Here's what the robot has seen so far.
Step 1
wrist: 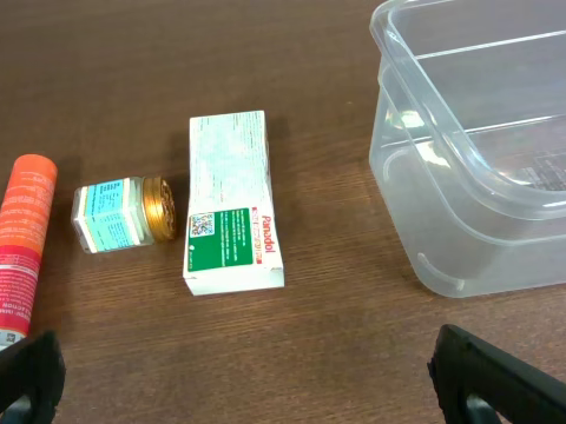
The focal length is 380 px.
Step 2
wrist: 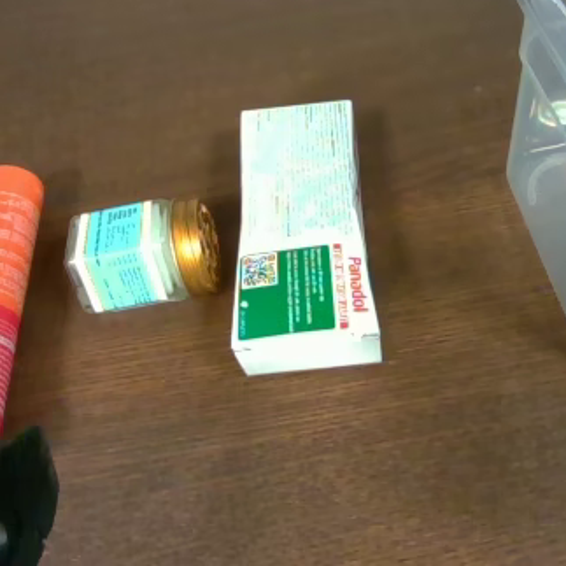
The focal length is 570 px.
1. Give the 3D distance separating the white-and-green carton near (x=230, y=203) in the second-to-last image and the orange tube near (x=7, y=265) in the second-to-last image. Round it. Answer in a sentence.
distance from the white-and-green carton near (x=230, y=203) in the second-to-last image to the orange tube near (x=7, y=265) in the second-to-last image is roughly 5 inches
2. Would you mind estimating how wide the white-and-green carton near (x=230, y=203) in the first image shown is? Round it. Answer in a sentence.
The span of the white-and-green carton near (x=230, y=203) in the first image shown from edge to edge is 2 inches.
